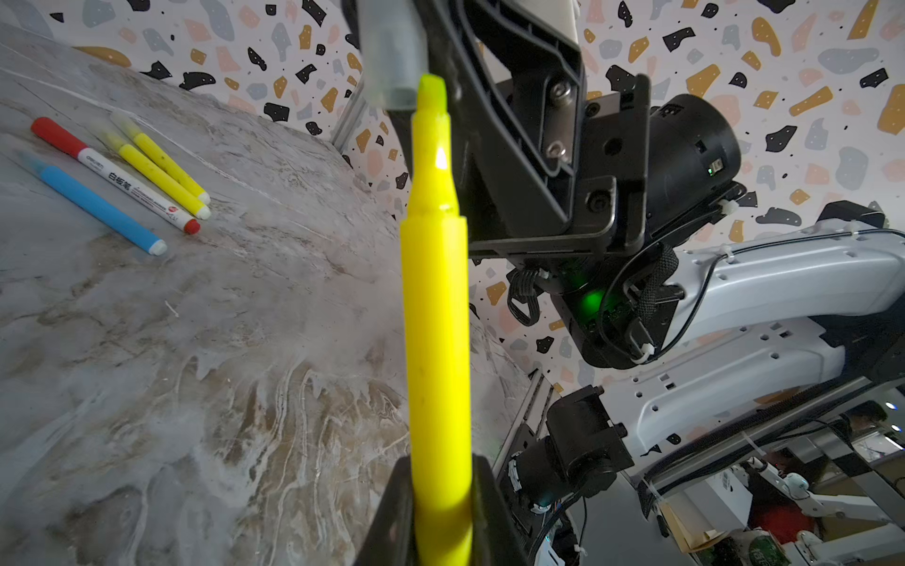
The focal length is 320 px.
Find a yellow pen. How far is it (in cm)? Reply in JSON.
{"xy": [431, 230], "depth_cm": 6.8}
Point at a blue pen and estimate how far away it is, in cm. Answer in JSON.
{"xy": [114, 222], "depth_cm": 27.7}
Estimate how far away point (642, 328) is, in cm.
21.8
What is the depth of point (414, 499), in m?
0.078
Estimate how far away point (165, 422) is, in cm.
21.8
